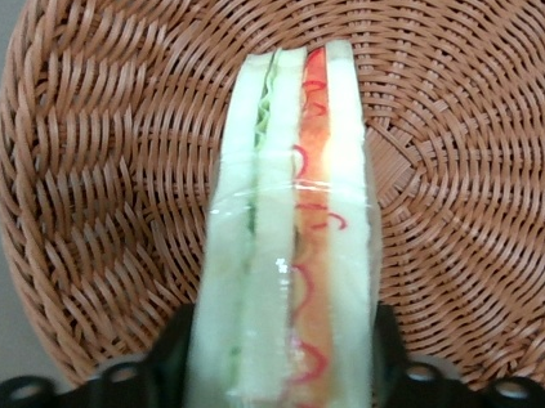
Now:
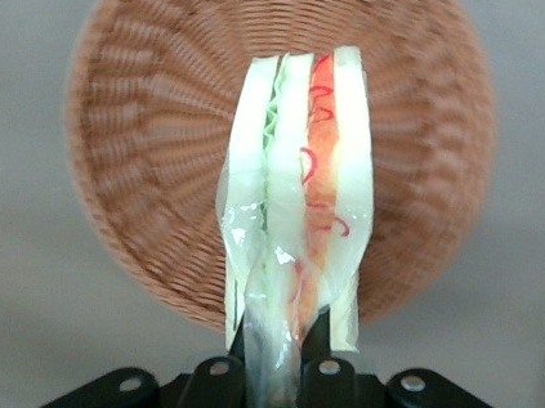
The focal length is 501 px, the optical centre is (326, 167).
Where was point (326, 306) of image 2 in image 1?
moved
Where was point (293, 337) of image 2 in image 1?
moved
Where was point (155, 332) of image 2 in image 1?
out of view
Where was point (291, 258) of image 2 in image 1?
moved
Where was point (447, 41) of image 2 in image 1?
out of view
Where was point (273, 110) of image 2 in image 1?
moved
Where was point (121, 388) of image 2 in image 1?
on the gripper
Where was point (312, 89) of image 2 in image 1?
moved
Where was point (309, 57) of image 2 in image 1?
moved
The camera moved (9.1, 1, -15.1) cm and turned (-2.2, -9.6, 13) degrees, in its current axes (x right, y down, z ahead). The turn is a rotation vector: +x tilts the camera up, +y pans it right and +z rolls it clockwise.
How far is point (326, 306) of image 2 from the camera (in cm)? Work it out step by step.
Match in image 1: it moved, so can't triangulate
Depth ≈ 14.3 cm
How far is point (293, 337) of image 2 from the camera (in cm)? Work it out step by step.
Match in image 1: it moved, so can't triangulate
Depth ≈ 13.3 cm
